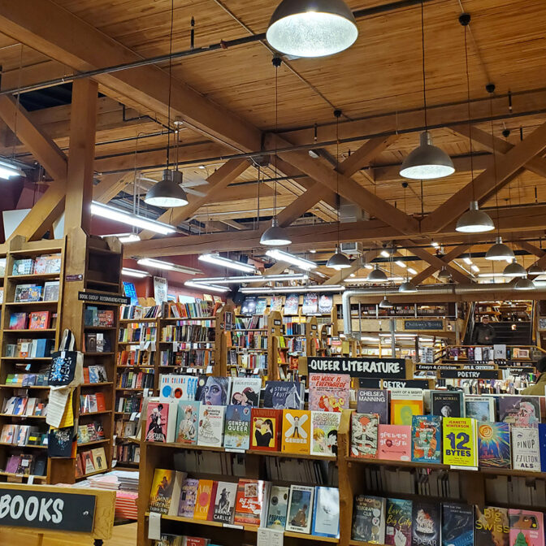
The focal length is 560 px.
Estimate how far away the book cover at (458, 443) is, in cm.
346.9
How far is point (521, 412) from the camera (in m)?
3.619
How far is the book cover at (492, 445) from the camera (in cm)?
344.3
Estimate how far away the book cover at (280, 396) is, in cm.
414.1
